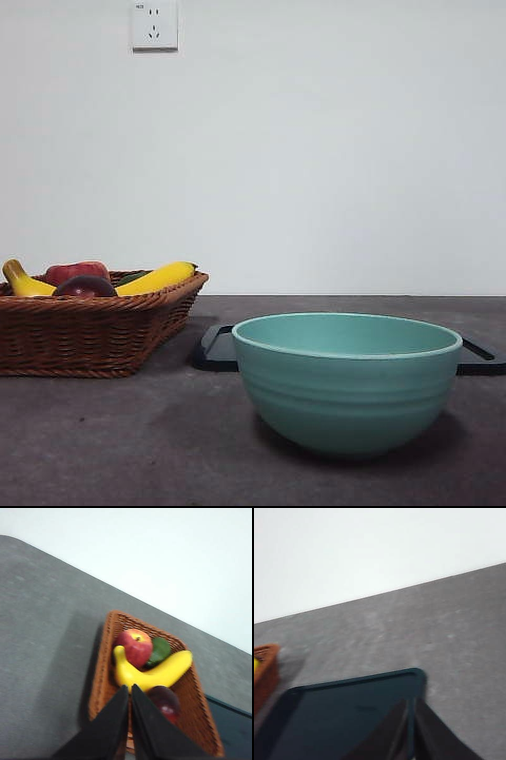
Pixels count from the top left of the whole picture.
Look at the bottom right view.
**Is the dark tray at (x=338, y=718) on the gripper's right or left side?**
Left

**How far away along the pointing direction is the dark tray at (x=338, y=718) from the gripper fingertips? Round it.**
25 cm

